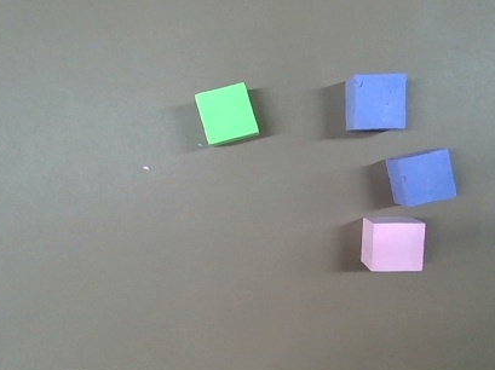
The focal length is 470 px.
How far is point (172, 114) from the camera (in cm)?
60.0
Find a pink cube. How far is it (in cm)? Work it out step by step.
Position in the image: (393, 240)
Endpoints: (393, 218), (393, 271)
Apparent size = 271 − 218 = 53 px
Real size ≈ 6.5 cm
Depth = focal length × real size ÷ apparent size = 470 × 6.5 ÷ 53 = 57.6 cm
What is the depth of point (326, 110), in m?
0.600
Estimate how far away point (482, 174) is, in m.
0.611
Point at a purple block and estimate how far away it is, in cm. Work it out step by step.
Position in the image: (375, 96)
Endpoints: (346, 102), (406, 102)
Apparent size = 406 − 346 = 60 px
Real size ≈ 6.7 cm
Depth = focal length × real size ÷ apparent size = 470 × 6.7 ÷ 60 = 52.5 cm
